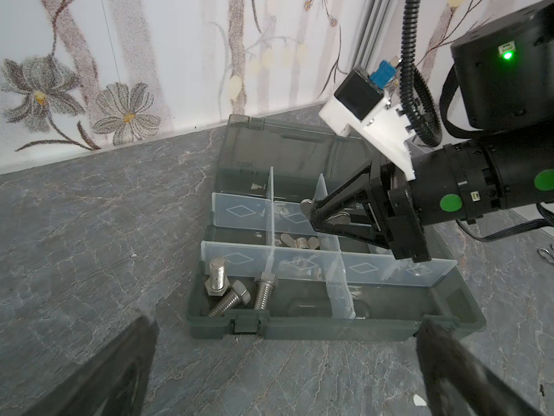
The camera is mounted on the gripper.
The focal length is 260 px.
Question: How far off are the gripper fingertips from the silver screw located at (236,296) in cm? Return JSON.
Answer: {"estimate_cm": 17.8}

